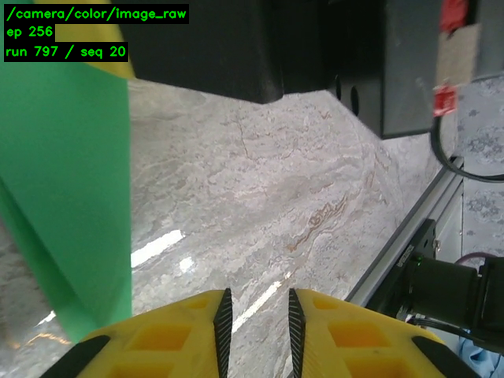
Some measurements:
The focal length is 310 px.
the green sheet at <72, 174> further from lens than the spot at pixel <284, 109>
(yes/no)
No
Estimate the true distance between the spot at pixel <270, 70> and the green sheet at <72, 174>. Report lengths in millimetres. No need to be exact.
roughly 72 mm
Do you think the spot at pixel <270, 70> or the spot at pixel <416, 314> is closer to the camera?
The spot at pixel <270, 70>.
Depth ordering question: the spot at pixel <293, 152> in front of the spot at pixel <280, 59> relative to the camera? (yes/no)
No
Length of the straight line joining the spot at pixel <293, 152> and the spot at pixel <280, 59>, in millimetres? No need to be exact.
I get 113 mm.
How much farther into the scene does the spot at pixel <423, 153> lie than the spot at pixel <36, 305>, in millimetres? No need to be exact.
The spot at pixel <423, 153> sits 276 mm further back.
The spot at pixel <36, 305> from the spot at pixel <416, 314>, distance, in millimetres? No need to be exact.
That's roughly 358 mm.
